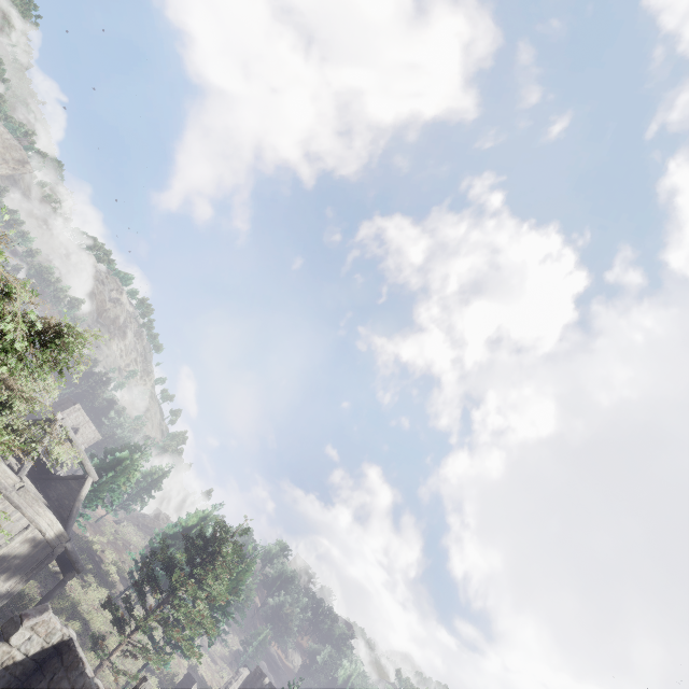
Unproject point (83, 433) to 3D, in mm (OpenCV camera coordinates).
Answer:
(-34125, 11610, 45031)

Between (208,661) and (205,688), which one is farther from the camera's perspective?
(208,661)

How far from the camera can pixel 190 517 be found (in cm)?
3591

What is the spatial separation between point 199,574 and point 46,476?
1327cm

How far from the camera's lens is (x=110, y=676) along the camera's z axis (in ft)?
74.3

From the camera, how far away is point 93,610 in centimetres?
2853

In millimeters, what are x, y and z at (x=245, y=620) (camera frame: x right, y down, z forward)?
(-21803, 61119, 76250)

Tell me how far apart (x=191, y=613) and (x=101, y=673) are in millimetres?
9142

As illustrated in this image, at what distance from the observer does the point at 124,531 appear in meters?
63.7

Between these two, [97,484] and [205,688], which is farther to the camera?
[205,688]

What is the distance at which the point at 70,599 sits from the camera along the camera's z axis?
26.5m

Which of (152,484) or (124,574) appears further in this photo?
(152,484)

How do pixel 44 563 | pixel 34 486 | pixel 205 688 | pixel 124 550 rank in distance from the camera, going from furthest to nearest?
pixel 124 550
pixel 205 688
pixel 34 486
pixel 44 563

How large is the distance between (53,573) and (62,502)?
10.7 metres

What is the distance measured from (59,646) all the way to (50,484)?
60.2 feet

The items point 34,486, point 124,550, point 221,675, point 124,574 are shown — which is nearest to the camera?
point 34,486

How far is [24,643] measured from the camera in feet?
30.6

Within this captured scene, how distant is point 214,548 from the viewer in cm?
2195

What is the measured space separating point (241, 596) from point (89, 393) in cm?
6555

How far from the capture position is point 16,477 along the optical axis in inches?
684

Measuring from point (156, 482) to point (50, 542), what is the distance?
138ft

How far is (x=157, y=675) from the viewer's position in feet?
97.4

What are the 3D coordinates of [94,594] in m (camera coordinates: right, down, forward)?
(-21.92, 21.92, 30.17)
